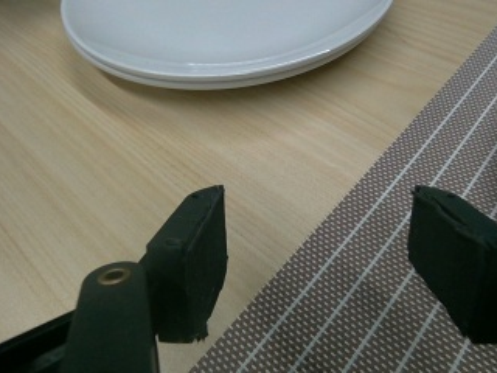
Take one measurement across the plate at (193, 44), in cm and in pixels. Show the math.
True size: about 14.4 cm
Edges: (73, 44), (356, 44)
Apparent size = 356 - 73 = 283 px
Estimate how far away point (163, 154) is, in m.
0.16
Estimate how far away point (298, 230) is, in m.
0.14
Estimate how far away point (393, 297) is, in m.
0.12
